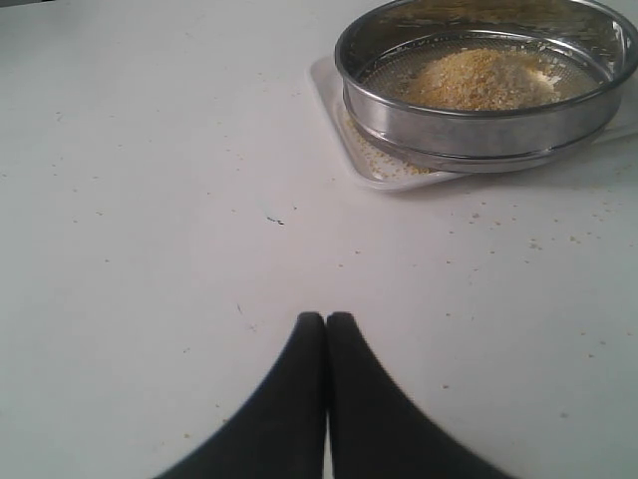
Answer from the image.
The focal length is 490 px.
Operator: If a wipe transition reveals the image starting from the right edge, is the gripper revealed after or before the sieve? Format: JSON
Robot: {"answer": "after"}
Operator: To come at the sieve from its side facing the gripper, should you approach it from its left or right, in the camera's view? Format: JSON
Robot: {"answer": "left"}
